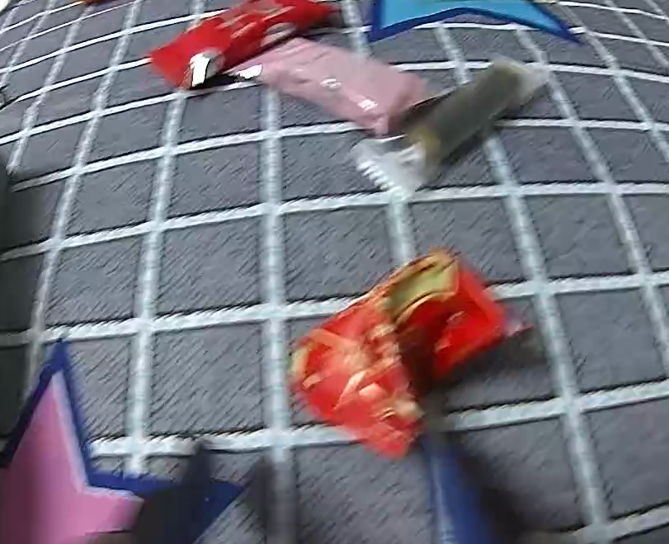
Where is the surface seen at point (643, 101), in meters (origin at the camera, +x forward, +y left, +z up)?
(0.203, -0.148, 0.086)

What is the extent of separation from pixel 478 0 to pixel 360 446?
0.811 feet

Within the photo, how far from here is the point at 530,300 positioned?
15.1 cm

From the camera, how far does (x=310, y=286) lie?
157mm

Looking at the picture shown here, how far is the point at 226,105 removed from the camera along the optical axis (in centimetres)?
20.7

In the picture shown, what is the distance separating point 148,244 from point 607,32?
0.864 ft

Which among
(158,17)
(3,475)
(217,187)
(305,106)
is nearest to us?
(3,475)

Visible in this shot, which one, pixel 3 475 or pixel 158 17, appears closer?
pixel 3 475

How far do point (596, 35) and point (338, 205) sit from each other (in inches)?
7.52

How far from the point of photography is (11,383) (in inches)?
5.66

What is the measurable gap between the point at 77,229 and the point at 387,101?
4.96 inches

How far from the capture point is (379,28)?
235mm

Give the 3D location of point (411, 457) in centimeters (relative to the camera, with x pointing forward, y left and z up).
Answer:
(12.8, -2.1, -4.9)

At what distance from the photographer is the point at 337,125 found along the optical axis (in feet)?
0.639

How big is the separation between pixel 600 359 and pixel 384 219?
0.083m

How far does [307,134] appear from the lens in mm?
193

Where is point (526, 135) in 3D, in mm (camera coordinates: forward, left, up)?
(189, -77, 56)

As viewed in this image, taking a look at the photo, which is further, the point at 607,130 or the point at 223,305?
the point at 607,130

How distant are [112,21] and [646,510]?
35.1 centimetres

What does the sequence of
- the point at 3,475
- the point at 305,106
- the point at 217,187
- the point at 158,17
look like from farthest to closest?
the point at 158,17 → the point at 305,106 → the point at 217,187 → the point at 3,475

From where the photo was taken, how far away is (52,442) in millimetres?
133

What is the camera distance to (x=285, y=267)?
161 millimetres

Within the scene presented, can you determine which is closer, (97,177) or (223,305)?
(223,305)
